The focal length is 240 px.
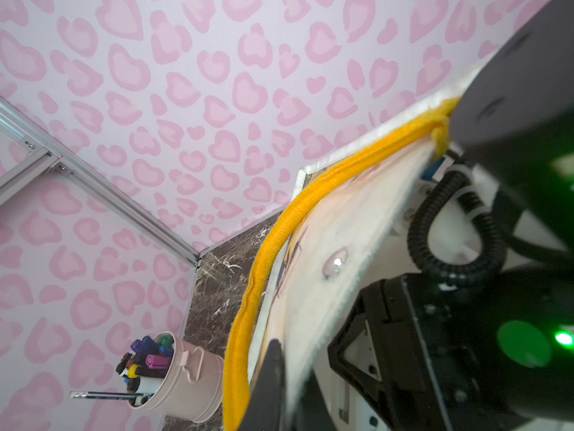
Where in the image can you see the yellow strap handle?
(274, 231)

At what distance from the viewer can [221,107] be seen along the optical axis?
493mm

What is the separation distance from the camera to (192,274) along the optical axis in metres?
0.729

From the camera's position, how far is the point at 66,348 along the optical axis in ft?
1.371

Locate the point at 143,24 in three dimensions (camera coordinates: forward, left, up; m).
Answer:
(0.409, 0.246, 0.305)

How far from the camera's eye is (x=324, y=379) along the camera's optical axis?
0.704 feet

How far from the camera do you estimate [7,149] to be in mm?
453

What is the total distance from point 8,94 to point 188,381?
594 mm

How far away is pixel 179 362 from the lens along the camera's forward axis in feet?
1.111

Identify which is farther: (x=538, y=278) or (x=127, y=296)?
(x=127, y=296)

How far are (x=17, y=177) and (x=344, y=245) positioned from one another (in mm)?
617

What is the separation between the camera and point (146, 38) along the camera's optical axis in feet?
1.375

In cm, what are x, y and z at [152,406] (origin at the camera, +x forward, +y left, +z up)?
(32.0, 17.9, -23.8)

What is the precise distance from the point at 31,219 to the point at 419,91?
0.790 metres

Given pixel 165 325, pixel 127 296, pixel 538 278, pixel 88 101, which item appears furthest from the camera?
pixel 165 325

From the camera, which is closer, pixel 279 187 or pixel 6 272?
pixel 6 272

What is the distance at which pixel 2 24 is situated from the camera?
1.297ft

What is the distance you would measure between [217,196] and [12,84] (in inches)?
16.54
